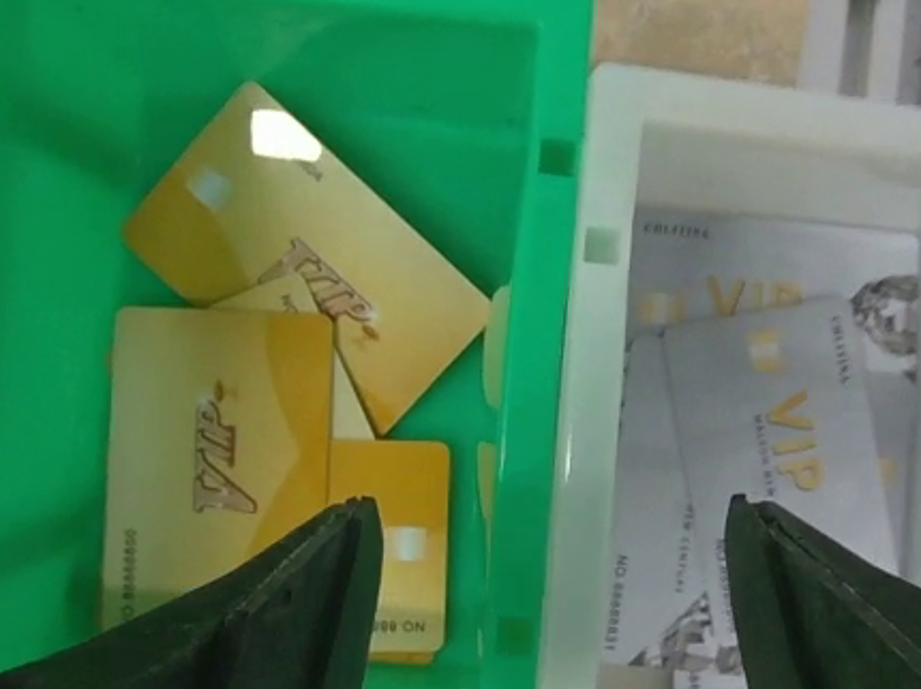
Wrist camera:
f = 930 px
Along where the gripper points, the separation between its tips and the small green bin seen at x=106, y=24 is 9.8 cm.
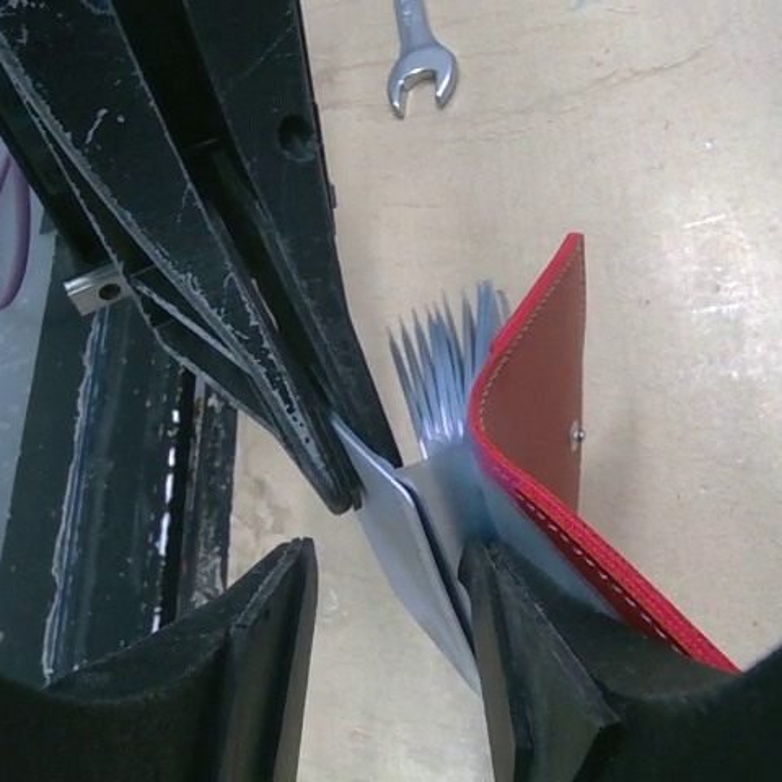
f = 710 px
Along where the gripper points, the separation between its tips and the red cover seen at x=527, y=390 is 3.0 cm.
